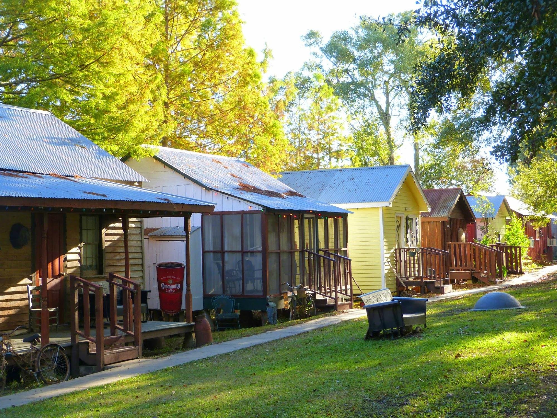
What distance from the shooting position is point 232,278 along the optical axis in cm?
1636

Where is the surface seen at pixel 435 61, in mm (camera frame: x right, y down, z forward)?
(2521, -2365, 10078)

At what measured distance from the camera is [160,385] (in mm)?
8547

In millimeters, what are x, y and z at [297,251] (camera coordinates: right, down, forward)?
(536, 1183, 17391)

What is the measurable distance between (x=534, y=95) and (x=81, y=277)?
31.7ft

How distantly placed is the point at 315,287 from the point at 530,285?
27.0 feet

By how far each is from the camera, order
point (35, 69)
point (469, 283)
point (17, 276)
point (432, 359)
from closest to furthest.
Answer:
point (432, 359) < point (17, 276) < point (35, 69) < point (469, 283)

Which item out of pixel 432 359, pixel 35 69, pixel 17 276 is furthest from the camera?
pixel 35 69

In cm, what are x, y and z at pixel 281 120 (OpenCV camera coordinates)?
(18, -509, 3603)

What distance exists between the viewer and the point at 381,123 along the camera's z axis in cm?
4316

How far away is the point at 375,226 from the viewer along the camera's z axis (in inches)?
845

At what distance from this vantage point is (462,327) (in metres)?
11.3

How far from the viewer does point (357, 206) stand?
21.5 m

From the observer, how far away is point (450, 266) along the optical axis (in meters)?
25.2

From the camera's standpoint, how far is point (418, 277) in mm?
22469

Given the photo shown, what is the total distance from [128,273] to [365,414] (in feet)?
23.0

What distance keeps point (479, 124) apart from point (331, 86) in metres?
32.9

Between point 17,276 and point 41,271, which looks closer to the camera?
point 41,271

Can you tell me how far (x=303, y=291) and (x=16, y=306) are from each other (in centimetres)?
763

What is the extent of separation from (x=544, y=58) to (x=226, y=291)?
34.2 ft

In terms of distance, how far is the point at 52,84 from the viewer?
53.2 ft

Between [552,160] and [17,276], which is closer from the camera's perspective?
[17,276]

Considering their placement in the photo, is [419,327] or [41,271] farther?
[419,327]
